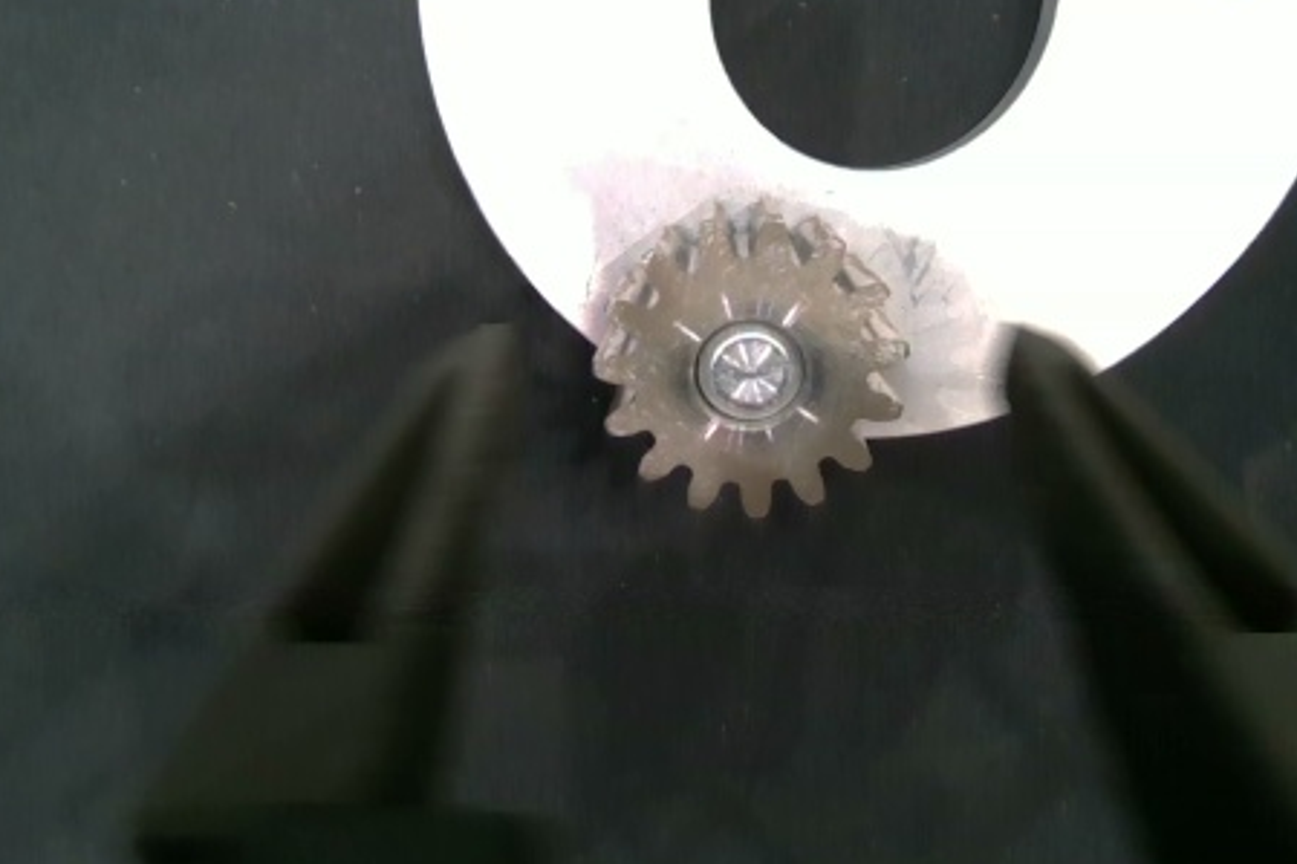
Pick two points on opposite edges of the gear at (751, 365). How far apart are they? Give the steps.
Real span ≈ 3.5 cm
Edge pixels: (688, 470), (831, 236)
Apparent span = √((831 - 688)² + (470 - 236)²) = 274 px
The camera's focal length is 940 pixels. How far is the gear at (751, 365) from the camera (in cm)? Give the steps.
Depth = focal length · real span / apparent span = 940 · 3.5 / 274 = 12.0 cm
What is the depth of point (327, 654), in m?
0.076
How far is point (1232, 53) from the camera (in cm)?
13.4
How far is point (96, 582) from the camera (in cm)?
18.1
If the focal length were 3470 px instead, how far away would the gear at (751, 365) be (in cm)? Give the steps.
Depth = focal length · real span / apparent span = 3470 · 3.5 / 274 = 44.3 cm
